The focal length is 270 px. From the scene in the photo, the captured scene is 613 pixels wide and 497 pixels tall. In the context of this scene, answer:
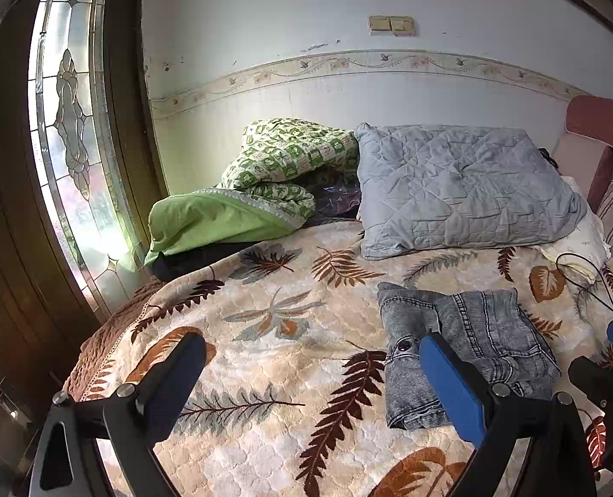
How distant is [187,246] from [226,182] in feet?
0.67

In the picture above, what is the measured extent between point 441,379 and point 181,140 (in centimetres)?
126.5

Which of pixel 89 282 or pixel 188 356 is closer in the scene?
pixel 188 356

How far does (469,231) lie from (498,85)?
738 mm

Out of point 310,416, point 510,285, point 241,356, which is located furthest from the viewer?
point 510,285

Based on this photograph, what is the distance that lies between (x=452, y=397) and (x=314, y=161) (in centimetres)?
66.4

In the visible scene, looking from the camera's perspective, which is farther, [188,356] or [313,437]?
[313,437]

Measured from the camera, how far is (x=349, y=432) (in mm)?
236

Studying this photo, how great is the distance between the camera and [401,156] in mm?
622

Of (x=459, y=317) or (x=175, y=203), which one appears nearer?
(x=459, y=317)

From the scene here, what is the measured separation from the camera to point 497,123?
75.4 cm

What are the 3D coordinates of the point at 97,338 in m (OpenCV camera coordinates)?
(-0.437, 0.181, 0.397)

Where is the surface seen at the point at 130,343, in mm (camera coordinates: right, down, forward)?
(-319, 167, 378)

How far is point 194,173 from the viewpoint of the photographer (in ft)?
3.61

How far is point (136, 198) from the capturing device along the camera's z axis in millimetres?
906

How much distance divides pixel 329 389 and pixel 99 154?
1.02 m

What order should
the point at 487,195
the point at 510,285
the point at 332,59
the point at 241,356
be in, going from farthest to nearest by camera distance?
the point at 332,59, the point at 487,195, the point at 510,285, the point at 241,356

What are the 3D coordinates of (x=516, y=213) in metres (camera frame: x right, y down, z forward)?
(0.487, -0.087, 0.469)

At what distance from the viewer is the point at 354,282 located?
1.654 feet

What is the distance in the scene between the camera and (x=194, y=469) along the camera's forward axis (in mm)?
197

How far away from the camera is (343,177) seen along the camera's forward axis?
2.641 feet

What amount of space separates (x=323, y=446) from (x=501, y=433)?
0.25 meters

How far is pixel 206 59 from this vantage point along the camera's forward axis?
855 millimetres
